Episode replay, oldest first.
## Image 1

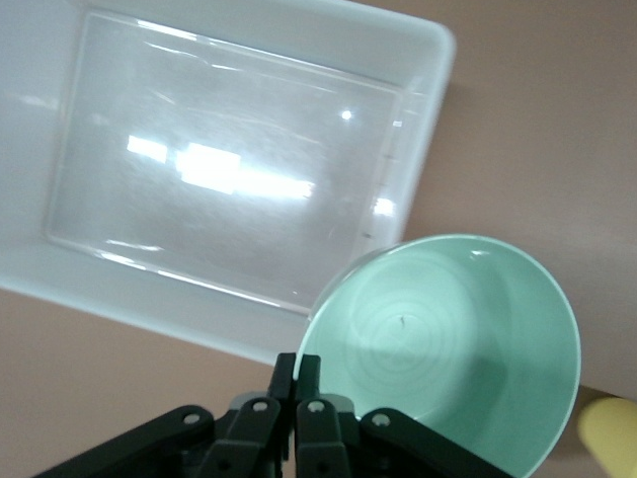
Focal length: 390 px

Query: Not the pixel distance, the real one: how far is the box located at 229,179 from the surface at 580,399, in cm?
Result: Approximately 38.2 centimetres.
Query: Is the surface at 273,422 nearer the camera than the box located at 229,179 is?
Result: Yes.
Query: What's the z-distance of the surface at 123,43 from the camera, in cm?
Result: Approximately 35.1 centimetres.
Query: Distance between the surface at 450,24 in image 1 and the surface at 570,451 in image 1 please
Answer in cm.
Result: Approximately 40.3 centimetres.
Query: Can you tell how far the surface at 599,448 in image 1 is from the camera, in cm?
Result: Approximately 32.7 centimetres.
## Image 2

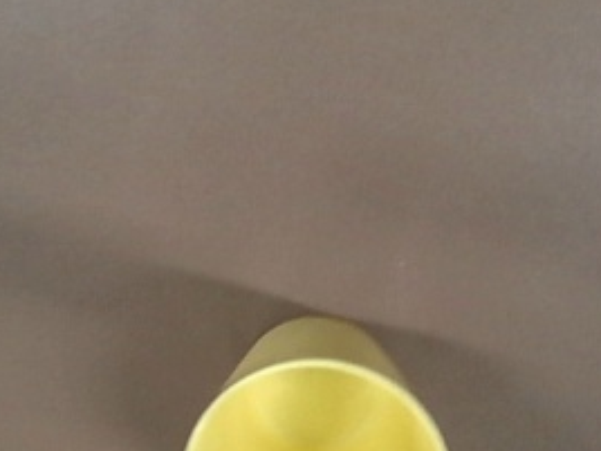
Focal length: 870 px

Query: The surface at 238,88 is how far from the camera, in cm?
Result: Approximately 30.3 centimetres.
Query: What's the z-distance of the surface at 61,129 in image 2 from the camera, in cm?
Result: Approximately 30.7 centimetres.
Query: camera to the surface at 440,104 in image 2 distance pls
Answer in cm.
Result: Approximately 30.2 centimetres.
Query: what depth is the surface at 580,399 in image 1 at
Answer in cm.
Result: Approximately 35.6 centimetres.
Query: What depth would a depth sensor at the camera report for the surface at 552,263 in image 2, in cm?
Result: Approximately 31.1 centimetres.
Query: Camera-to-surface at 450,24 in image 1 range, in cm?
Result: Approximately 33.4 centimetres.
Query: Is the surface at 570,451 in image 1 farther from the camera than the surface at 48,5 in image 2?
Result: Yes.
